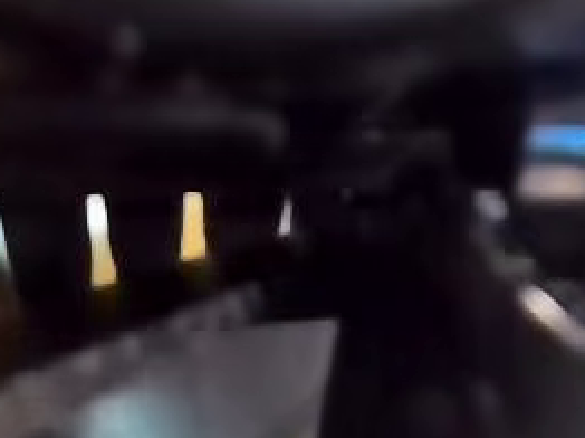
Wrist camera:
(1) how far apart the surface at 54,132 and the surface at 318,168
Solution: 2.5 centimetres
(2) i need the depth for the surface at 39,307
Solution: 8.7 centimetres
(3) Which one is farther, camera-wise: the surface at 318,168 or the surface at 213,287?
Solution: The surface at 213,287
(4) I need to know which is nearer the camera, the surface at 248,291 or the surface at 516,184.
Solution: The surface at 516,184
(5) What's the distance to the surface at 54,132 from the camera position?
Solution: 6.2 centimetres
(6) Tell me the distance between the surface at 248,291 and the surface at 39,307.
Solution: 2.9 centimetres
